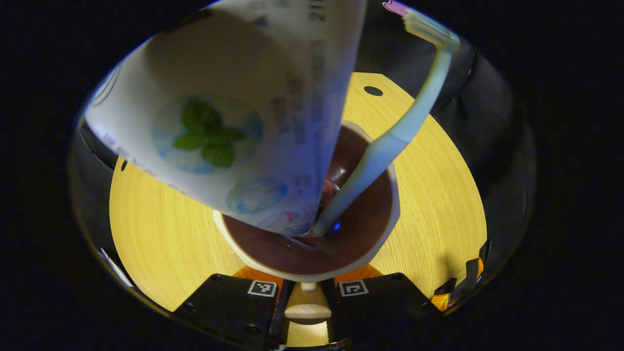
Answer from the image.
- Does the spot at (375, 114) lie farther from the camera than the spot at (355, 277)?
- Yes.
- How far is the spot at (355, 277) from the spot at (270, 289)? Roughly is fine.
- Around 2 inches.
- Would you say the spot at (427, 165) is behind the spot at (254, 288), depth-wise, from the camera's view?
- Yes.
